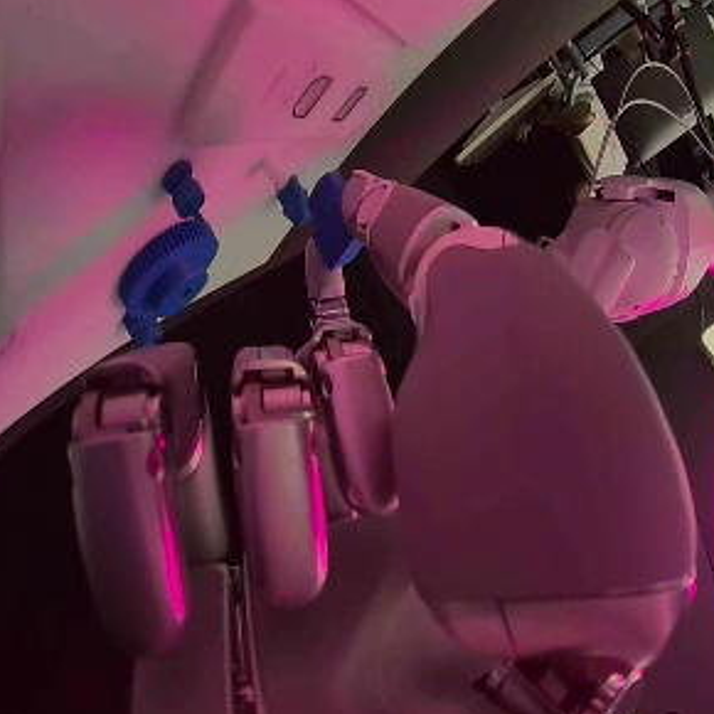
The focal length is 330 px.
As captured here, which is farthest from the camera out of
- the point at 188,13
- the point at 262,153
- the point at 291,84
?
the point at 262,153

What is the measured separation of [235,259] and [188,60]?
0.654ft

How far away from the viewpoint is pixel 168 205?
13.8 cm

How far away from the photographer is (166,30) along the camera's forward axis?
66mm

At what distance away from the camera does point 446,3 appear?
0.126 m

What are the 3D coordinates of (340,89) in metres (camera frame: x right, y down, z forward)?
(-0.011, -0.105, 0.144)

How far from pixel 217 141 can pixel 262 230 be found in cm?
14.6

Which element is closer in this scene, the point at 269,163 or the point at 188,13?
the point at 188,13

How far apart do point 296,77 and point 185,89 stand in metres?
0.046

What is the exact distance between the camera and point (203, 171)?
137 millimetres

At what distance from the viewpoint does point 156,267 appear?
0.152 meters

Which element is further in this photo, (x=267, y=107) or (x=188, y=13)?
(x=267, y=107)

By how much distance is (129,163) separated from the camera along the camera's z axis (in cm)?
9.8

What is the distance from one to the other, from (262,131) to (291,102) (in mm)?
17

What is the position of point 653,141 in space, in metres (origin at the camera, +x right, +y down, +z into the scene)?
(1.114, -0.647, 0.818)

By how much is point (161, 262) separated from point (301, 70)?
0.332 feet

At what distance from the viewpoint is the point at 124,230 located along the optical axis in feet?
0.410

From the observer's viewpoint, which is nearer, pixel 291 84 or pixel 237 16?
pixel 237 16

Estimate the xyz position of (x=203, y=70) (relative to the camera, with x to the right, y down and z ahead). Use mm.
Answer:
(-53, -72, 87)

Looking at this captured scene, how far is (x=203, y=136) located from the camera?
10.7 cm

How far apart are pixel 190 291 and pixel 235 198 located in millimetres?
51

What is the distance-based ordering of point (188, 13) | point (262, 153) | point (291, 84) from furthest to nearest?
1. point (262, 153)
2. point (291, 84)
3. point (188, 13)

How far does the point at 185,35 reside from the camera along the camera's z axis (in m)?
0.072
